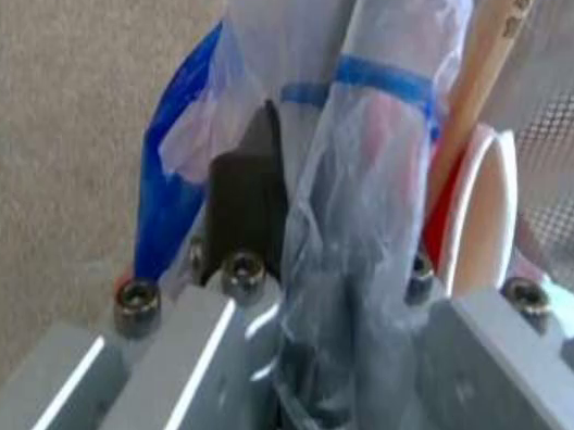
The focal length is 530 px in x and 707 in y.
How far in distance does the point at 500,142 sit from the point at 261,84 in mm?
72

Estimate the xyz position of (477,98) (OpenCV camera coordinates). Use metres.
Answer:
(0.053, -0.025, 0.150)

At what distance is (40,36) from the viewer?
1.409 feet

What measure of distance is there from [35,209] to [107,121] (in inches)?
3.30

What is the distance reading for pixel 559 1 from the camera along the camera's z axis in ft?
0.536

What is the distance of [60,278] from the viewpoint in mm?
416

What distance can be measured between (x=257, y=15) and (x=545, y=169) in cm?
14.0

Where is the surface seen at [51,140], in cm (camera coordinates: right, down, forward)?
(-19.5, -4.6, 42.5)

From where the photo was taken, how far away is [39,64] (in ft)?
1.397

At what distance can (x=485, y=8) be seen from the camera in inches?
5.25

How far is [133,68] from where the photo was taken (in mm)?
472

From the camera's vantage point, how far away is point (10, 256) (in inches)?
15.67

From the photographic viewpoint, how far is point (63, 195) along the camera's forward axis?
42.5cm

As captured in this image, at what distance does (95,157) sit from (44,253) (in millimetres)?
73

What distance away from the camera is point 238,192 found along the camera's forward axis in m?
0.110

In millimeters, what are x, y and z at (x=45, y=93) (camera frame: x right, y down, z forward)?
(-203, -76, 426)

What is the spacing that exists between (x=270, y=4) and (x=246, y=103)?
20 millimetres

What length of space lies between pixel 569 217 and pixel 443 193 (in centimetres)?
9.1
